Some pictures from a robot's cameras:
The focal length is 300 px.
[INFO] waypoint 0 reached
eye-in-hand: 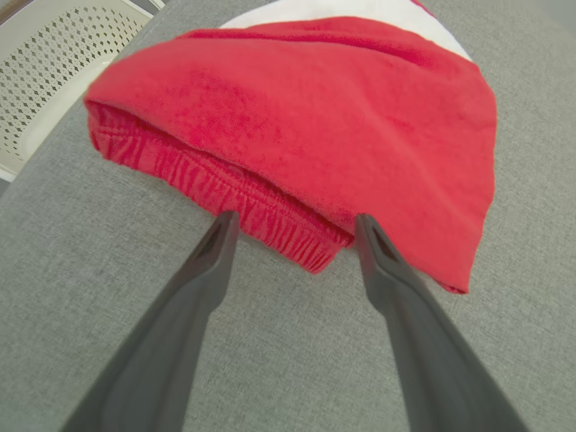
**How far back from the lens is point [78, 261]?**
It's roughly 14.5 cm from the lens.

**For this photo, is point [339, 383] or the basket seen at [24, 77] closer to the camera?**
That's point [339, 383].

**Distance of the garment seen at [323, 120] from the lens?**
I'd estimate 11.0 cm.

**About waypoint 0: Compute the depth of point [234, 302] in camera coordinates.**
About 15.0 cm from the camera.

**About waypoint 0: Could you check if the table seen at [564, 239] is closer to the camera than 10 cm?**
no

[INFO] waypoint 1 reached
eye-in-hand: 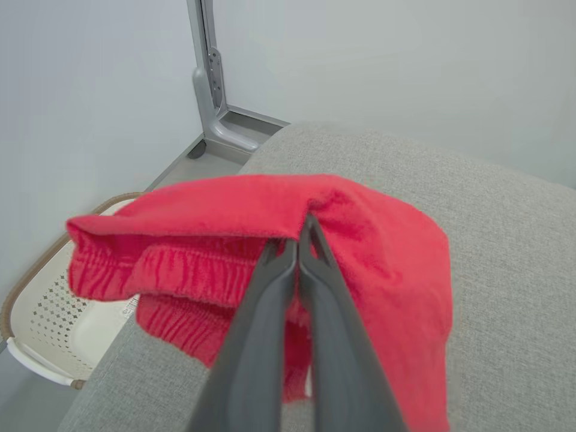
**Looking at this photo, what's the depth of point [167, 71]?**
Its depth is about 56.4 cm.

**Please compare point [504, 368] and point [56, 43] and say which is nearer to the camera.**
Point [504, 368] is closest.

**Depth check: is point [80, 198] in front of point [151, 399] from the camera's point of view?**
no

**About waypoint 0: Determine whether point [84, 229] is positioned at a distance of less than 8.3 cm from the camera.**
no

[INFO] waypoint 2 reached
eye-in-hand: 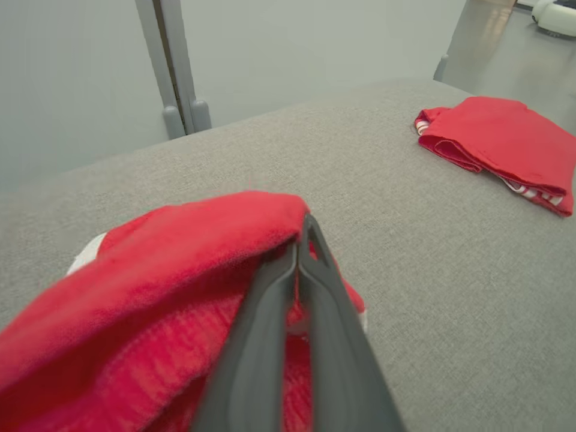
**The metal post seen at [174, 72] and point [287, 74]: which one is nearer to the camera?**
The nearer one is the metal post seen at [174, 72].

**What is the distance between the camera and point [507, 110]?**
41.7 cm, roughly.

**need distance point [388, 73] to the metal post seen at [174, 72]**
approx 73.1 cm

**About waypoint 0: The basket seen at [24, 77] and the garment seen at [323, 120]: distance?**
It comes to 51.1 cm.

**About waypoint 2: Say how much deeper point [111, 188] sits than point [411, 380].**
Approximately 10.7 cm.

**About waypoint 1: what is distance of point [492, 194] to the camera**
Its depth is about 33.5 cm.

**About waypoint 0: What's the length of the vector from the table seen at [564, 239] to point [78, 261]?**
approx 29.7 cm

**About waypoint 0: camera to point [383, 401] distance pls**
Its depth is about 15.5 cm.

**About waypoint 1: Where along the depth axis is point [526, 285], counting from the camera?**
25.5 cm, roughly.

